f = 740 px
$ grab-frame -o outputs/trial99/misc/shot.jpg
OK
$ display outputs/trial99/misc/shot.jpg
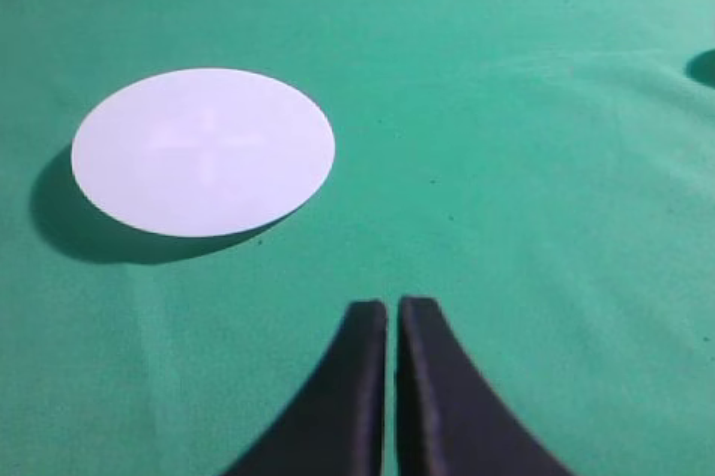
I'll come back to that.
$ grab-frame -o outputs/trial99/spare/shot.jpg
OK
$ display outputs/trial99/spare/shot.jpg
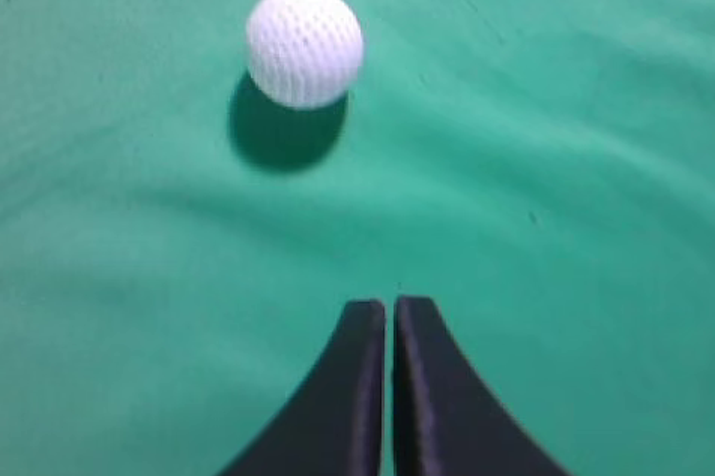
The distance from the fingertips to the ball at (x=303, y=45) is 129 mm.
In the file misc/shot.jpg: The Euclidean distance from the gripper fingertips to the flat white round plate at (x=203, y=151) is 237 mm.
